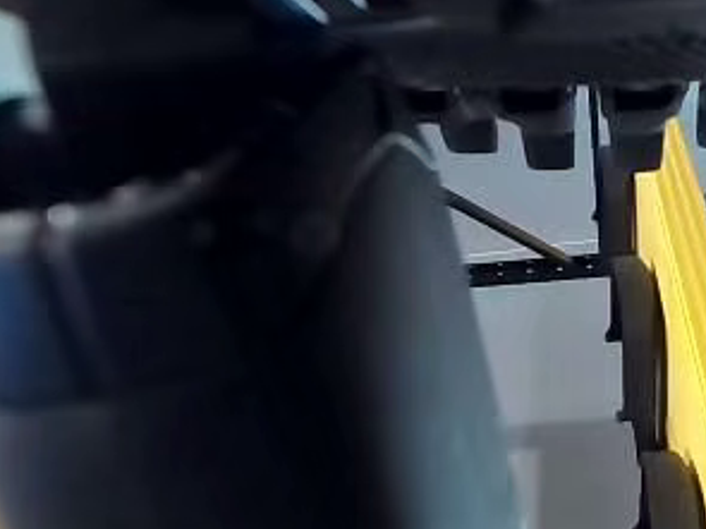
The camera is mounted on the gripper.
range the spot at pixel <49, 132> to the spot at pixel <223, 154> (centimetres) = 1.7
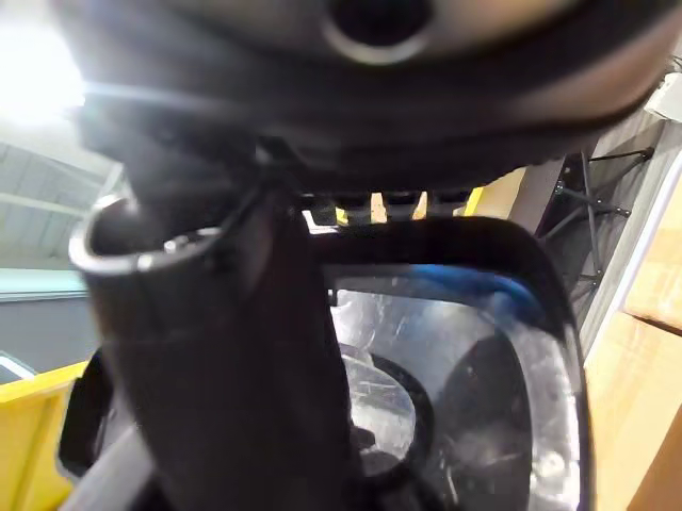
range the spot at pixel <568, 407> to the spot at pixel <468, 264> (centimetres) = 4.5
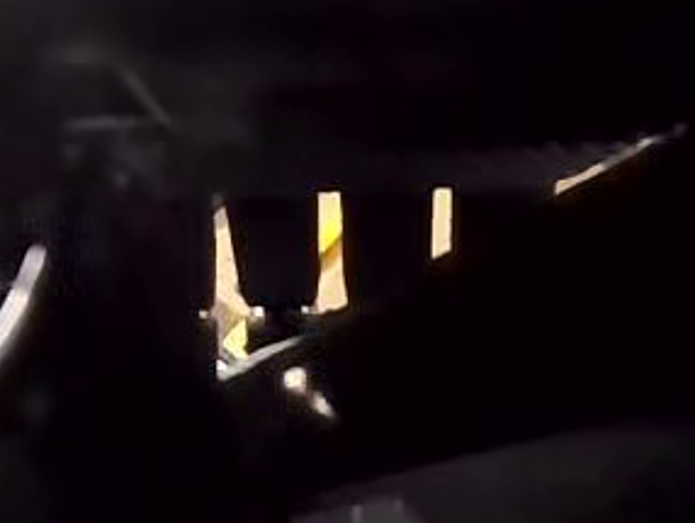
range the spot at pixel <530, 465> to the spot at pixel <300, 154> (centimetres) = 4.4
